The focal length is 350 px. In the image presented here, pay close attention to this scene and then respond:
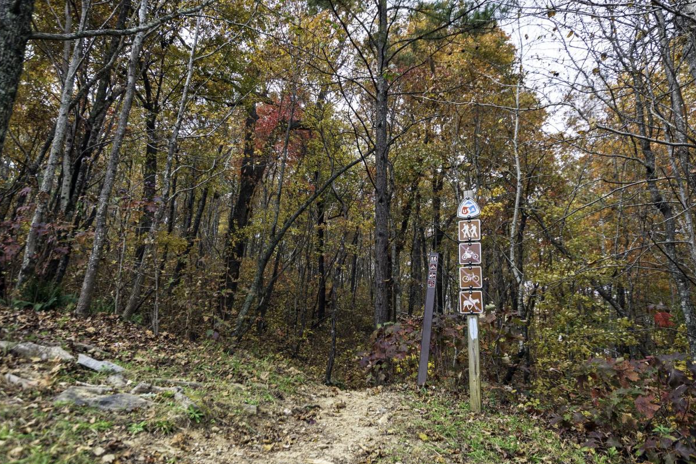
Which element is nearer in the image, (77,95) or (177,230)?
(77,95)

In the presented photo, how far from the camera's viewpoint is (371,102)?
40.5 feet

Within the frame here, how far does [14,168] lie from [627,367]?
1788cm

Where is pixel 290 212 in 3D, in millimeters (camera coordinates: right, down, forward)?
(-2372, -810, 14406)

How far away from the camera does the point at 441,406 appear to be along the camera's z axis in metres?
5.29

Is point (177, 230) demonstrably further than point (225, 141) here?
Yes

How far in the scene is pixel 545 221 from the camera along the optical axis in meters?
10.6

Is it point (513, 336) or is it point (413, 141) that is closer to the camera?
point (513, 336)

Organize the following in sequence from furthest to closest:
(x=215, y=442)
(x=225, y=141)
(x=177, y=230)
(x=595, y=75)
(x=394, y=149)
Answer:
(x=177, y=230)
(x=394, y=149)
(x=225, y=141)
(x=595, y=75)
(x=215, y=442)

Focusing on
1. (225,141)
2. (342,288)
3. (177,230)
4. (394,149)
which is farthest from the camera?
(342,288)

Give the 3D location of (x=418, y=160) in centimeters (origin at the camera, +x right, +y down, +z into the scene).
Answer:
(265, -268, 1303)

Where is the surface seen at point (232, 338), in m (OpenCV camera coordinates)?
(-2.41, 2.22, 7.37)

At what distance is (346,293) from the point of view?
905 inches

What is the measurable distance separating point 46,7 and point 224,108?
4.91 m

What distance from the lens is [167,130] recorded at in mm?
9964

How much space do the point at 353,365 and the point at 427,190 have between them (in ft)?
25.3

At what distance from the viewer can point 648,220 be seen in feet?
32.5

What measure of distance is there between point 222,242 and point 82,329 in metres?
15.2

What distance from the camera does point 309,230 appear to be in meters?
13.4

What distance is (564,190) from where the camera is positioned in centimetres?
1429

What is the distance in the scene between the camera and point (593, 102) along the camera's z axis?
16.5ft

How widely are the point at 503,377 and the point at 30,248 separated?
9.76 metres

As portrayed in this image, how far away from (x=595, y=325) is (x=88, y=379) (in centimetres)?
1091
